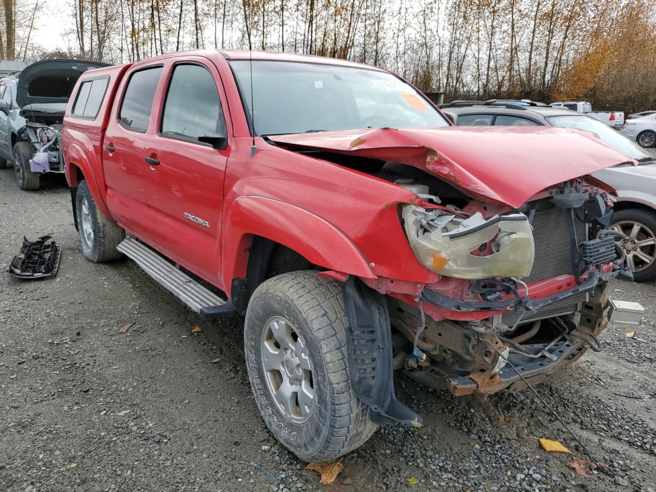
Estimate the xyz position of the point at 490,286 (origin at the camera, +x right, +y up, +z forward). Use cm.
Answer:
(65, -16, 200)

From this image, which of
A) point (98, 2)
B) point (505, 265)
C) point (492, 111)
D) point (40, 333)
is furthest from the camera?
point (98, 2)

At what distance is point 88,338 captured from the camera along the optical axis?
146 inches

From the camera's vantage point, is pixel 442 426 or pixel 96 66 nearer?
pixel 442 426

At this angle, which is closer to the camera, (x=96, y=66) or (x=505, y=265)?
(x=505, y=265)

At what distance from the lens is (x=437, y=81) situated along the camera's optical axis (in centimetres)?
2262

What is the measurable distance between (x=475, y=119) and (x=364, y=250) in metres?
5.25

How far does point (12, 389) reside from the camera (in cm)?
303

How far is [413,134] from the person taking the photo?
2.09m

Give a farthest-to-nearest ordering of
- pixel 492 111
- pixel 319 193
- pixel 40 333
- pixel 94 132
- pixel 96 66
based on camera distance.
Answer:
pixel 96 66 → pixel 492 111 → pixel 94 132 → pixel 40 333 → pixel 319 193

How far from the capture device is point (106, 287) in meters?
4.69

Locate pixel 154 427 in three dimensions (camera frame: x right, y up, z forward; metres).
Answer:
(-0.95, -0.99, 2.71)

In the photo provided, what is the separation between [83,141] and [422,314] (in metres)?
4.23

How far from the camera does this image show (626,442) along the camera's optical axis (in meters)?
2.68

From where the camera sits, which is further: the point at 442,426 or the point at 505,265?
the point at 442,426

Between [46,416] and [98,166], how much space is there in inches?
101

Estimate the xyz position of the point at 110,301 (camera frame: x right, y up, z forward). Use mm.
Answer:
(-1923, -491, 4371)

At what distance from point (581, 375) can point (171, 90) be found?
3.44m

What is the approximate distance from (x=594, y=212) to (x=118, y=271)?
4.43 metres

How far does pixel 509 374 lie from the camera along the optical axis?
2.25m

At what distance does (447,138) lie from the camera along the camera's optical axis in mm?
2191

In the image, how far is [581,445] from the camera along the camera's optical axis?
260cm

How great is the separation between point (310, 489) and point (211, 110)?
221cm
